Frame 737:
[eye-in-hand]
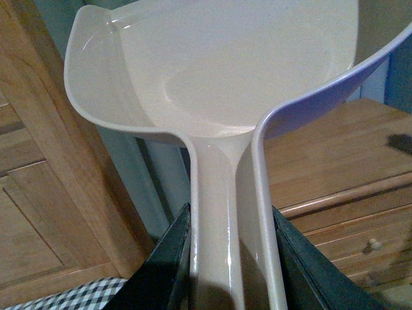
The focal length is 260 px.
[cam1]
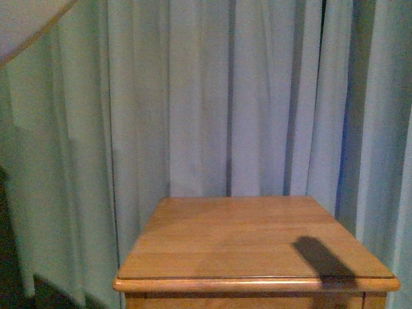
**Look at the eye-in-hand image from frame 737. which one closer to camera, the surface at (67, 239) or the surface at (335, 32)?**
surface at (335, 32)

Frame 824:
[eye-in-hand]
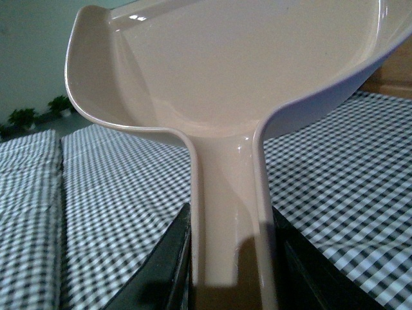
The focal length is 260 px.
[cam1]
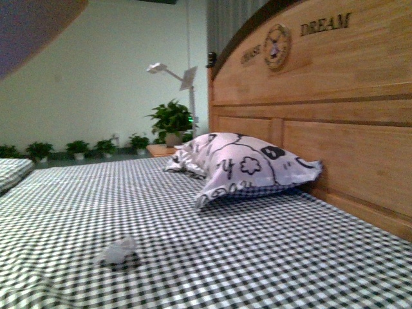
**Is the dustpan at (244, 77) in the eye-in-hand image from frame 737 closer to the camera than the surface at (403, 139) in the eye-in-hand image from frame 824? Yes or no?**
yes

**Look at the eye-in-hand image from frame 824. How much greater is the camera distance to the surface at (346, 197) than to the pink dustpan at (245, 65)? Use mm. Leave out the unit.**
329

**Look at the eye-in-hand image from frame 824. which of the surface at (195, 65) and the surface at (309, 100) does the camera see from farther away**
surface at (195, 65)

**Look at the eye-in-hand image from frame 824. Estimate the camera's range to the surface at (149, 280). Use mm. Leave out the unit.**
63

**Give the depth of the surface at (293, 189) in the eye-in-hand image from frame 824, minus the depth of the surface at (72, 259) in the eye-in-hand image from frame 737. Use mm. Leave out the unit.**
106

